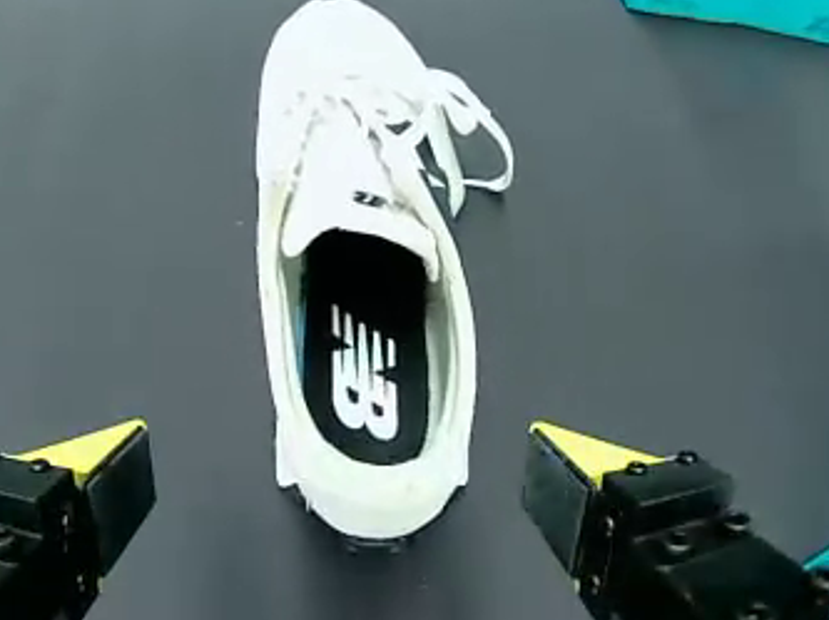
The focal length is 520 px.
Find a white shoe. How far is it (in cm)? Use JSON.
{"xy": [359, 265], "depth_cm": 24.1}
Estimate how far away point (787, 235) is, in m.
0.269
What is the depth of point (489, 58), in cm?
33.5
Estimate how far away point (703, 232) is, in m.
0.275
